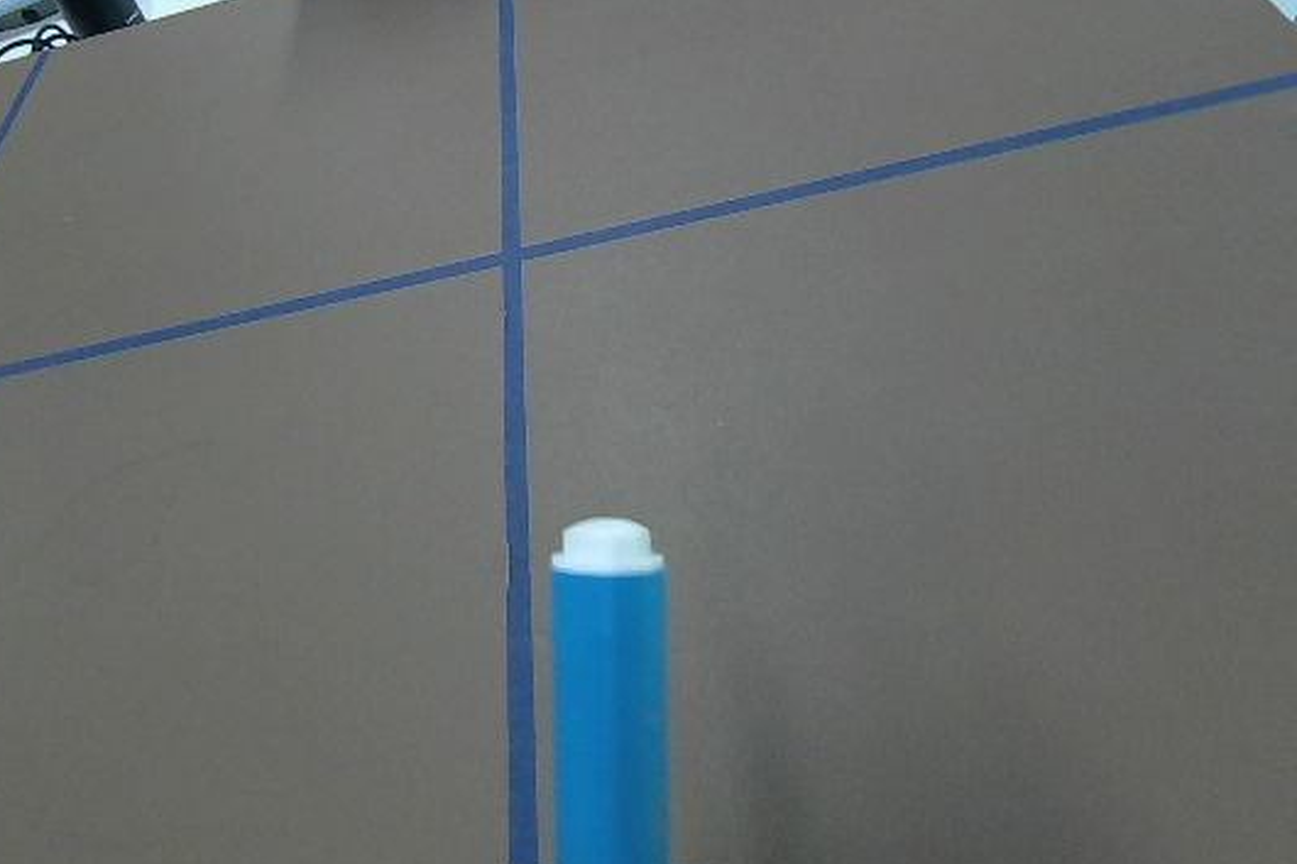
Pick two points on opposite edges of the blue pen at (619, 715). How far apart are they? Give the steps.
True span ≈ 2.1 cm
Edge pixels: (555, 716), (667, 715)
Span in the image = √((667 − 555)² + (716 − 715)²) = 112 px
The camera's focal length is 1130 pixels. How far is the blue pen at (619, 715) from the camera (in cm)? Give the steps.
Depth = focal length × true span ÷ span in the image = 1130 × 2.1 ÷ 112 = 21.2 cm
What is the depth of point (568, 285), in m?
0.58
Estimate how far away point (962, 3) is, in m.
0.68
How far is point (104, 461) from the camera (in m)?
0.56
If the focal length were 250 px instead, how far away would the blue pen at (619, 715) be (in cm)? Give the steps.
Depth = focal length × true span ÷ span in the image = 250 × 2.1 ÷ 112 = 4.7 cm
